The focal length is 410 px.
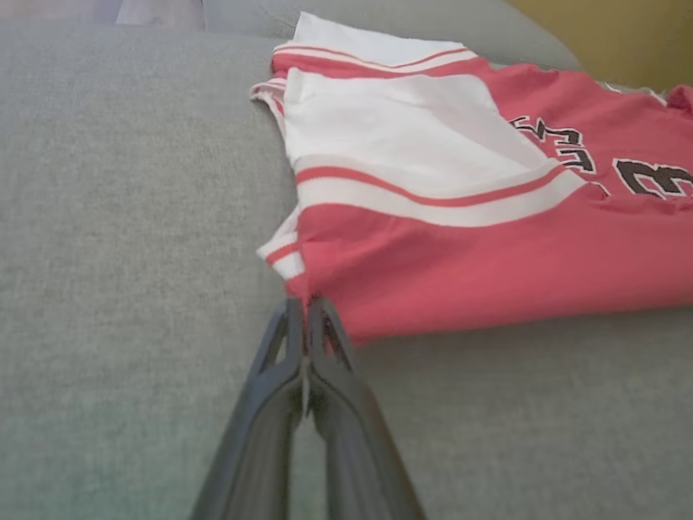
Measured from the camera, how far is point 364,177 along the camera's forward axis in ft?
0.478

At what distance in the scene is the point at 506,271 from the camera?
5.75 inches

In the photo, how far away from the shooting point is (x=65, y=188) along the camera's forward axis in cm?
14.7

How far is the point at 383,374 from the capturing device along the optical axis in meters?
0.132

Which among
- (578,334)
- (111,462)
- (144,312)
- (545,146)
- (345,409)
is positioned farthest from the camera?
(545,146)

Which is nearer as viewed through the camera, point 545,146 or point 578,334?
point 578,334

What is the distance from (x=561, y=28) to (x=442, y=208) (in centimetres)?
82.7

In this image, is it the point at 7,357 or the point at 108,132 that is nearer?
the point at 7,357

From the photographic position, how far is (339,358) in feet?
0.275

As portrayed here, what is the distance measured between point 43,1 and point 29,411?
5.480 ft

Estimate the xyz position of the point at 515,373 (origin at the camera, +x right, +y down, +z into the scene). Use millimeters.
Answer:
(58, 39, 147)

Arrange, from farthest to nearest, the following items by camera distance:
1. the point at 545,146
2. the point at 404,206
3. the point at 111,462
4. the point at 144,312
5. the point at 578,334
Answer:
the point at 545,146 → the point at 578,334 → the point at 404,206 → the point at 144,312 → the point at 111,462

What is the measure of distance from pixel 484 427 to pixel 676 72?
0.792 m

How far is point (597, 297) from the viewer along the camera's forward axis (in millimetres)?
153

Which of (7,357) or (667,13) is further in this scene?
(667,13)

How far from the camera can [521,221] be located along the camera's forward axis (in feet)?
0.552

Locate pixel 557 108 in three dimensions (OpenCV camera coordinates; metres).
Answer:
(0.141, -0.102, 0.294)

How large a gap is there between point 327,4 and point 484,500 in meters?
0.584

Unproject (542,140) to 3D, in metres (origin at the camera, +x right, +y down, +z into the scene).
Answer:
(0.115, -0.071, 0.257)

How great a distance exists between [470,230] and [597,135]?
187 mm

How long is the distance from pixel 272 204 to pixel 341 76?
0.115 meters

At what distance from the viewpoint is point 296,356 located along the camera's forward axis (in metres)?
0.081

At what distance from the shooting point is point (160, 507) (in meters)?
0.092
